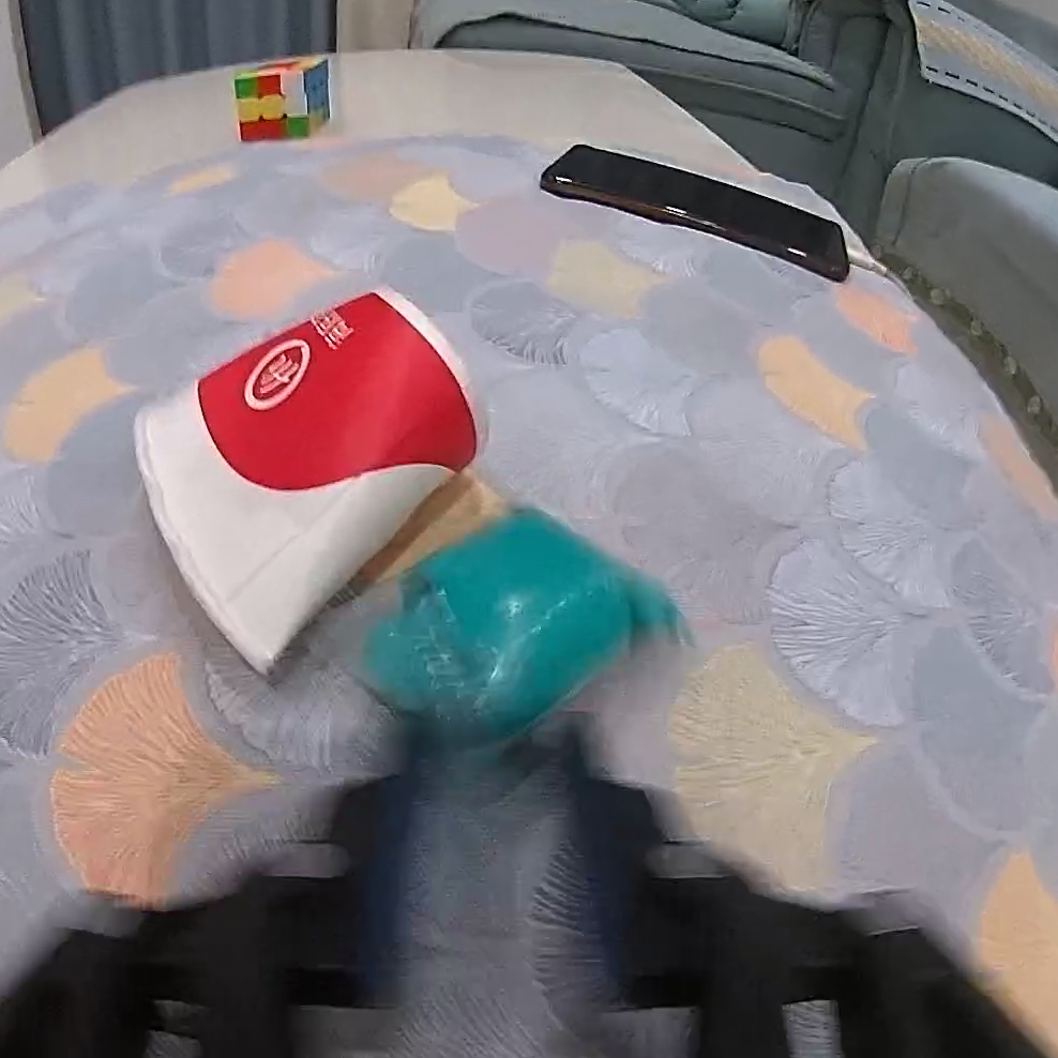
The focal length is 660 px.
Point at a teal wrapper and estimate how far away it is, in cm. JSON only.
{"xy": [510, 622], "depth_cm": 11.7}
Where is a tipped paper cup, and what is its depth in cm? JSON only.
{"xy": [317, 462], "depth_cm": 13.3}
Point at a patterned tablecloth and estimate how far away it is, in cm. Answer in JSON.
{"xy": [874, 547], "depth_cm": 16.9}
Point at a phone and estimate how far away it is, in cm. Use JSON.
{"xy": [697, 210], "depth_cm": 28.6}
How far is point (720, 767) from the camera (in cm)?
12.9
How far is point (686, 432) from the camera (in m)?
0.190
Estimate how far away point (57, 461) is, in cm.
17.0
